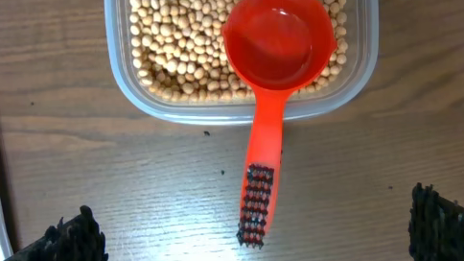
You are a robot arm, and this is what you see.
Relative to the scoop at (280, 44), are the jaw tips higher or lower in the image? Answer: The jaw tips are lower in the image.
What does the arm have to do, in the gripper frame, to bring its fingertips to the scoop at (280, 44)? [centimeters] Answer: Move 2.2 centimeters right, 3.1 centimeters up and 12.3 centimeters forward.
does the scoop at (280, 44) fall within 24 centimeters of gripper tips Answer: Yes
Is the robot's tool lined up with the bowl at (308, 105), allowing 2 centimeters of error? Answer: No
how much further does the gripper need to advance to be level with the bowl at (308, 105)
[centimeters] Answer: 11.1 centimeters in the pointing direction.
